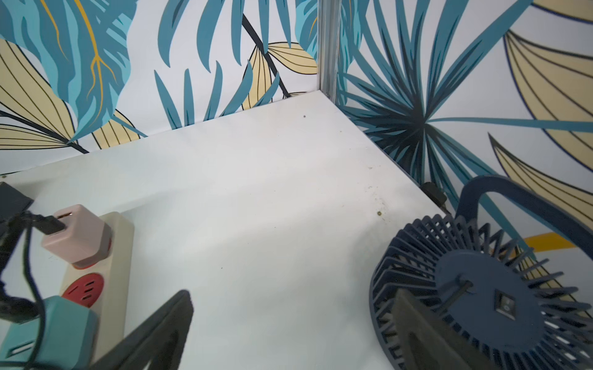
the power strip target offset from the fingertips: 6.8 in left; 3.9 in down; 2.5 in forward
